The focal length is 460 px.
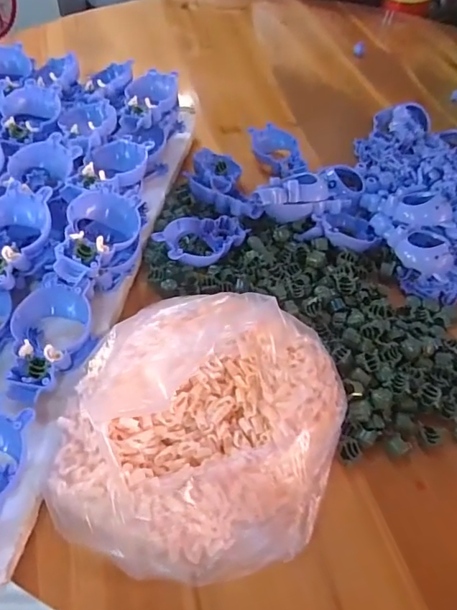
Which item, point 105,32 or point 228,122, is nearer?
point 228,122

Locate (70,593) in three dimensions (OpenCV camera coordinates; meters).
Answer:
(-0.102, 0.187, 0.299)

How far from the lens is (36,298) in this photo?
14.55 inches

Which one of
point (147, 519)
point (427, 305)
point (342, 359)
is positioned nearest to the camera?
point (147, 519)

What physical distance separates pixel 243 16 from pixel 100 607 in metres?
1.038

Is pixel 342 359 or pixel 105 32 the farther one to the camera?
pixel 105 32

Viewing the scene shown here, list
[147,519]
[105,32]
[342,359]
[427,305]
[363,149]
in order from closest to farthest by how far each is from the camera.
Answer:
[147,519] < [342,359] < [427,305] < [363,149] < [105,32]

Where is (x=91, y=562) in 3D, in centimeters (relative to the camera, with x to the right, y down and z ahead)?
(-9.2, 17.3, 31.0)

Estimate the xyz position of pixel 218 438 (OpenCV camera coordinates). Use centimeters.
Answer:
(-0.8, 10.0, 34.6)

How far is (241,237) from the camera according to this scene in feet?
1.558

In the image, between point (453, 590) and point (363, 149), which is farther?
point (363, 149)

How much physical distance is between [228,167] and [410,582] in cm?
46.0

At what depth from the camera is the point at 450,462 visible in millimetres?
367

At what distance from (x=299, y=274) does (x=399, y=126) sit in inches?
12.05

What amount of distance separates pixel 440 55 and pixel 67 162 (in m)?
0.868

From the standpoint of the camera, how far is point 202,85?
75.3cm

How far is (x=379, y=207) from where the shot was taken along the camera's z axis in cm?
51.6

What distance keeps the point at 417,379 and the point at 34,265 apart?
0.338 m

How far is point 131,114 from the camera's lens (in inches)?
20.27

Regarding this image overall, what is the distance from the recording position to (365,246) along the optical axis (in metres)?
0.484

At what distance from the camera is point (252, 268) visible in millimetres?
462

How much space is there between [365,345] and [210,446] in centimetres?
16.1

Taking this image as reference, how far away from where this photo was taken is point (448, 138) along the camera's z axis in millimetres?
661
